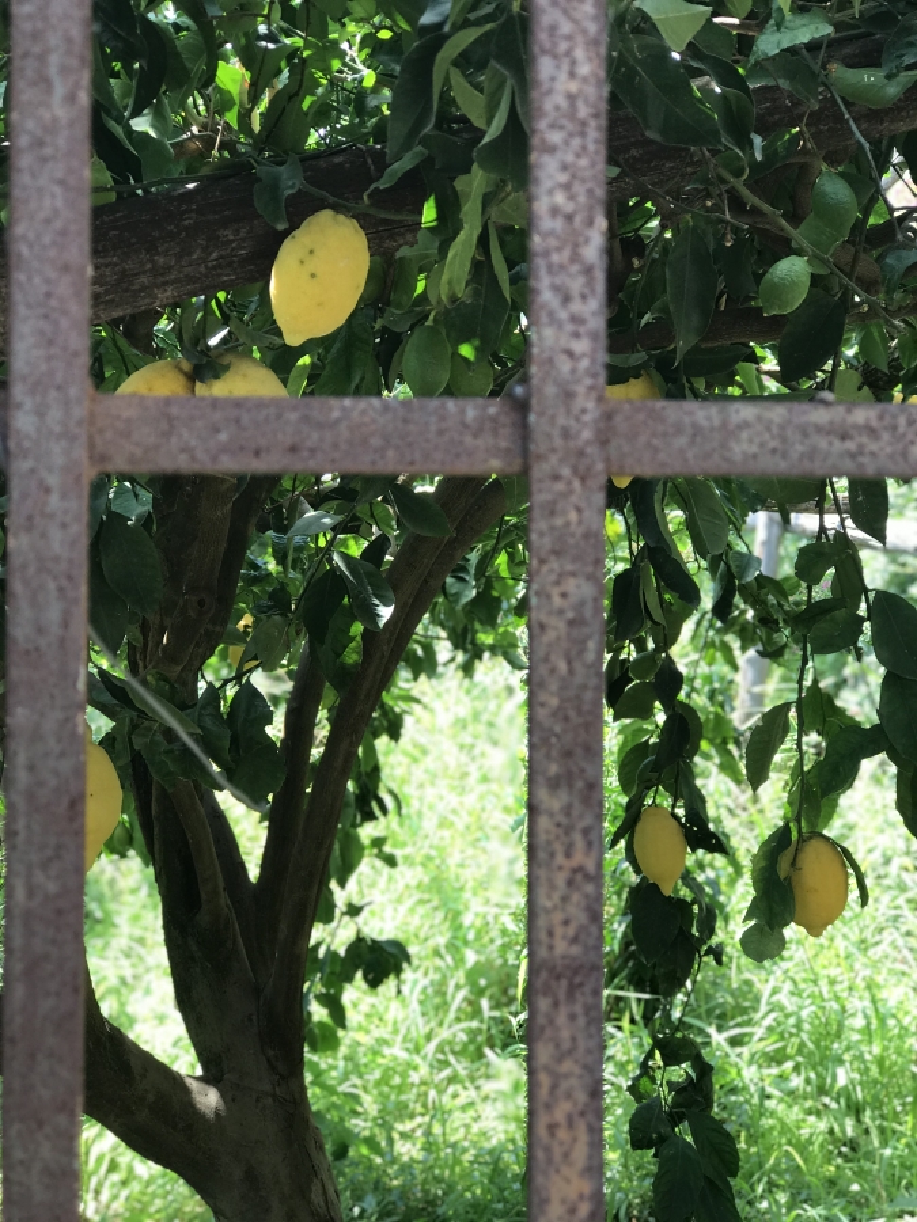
1. How long is the lemon seen at (99, 799) physically? (in feet) Use a full sentence.
End to end, the lemon seen at (99, 799) spans about 0.3ft.
2. I'm curious how long the green leaf seen at (465, 239) is. (in feet) Use a full sentence.
The span of the green leaf seen at (465, 239) along its longest direction is 0.3ft.
3. the depth at the green leaf seen at (465, 239)? (in feet) Use a full sentence.
From where the picture was taken, the green leaf seen at (465, 239) is about 4.4ft away.
